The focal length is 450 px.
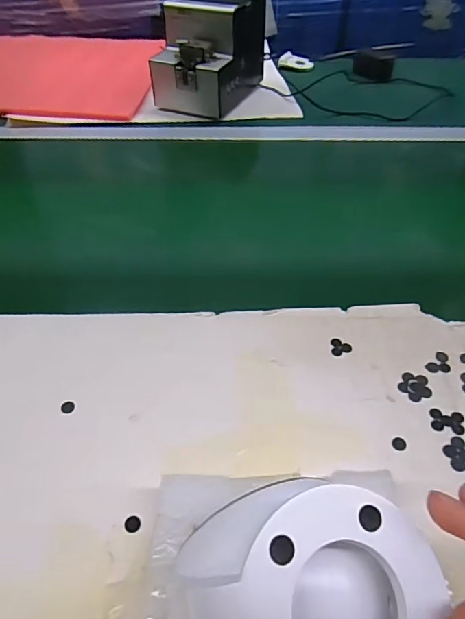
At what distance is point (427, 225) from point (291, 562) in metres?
1.362

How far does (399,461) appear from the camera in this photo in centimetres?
33.2

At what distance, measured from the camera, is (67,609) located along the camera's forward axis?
0.267m

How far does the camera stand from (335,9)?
96.5cm

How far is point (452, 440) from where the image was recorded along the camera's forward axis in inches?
13.45

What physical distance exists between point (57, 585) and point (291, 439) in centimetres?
18.2

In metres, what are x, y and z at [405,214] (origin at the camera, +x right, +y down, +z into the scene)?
(0.531, -0.290, 1.377)

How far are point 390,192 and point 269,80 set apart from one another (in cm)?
69.7

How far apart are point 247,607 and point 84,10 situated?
1.172 m

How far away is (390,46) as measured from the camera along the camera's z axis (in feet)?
3.418

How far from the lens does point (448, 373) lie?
1.255 feet

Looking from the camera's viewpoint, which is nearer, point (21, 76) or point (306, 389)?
point (306, 389)

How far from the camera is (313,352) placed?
39.8cm

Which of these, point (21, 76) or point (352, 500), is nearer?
point (352, 500)

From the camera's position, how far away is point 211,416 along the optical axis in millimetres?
353

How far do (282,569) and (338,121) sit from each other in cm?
75.2

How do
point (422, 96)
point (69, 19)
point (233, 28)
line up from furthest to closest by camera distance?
point (69, 19), point (422, 96), point (233, 28)

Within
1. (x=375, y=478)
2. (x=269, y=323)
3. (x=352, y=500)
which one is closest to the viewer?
(x=352, y=500)

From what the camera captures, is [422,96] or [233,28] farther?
[422,96]

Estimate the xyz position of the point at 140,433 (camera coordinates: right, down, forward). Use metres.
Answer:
(-0.070, 0.095, 0.344)

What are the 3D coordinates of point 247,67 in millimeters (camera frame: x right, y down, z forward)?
(26, -413, 761)

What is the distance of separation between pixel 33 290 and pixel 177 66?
0.667 meters

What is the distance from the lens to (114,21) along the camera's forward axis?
3.320ft
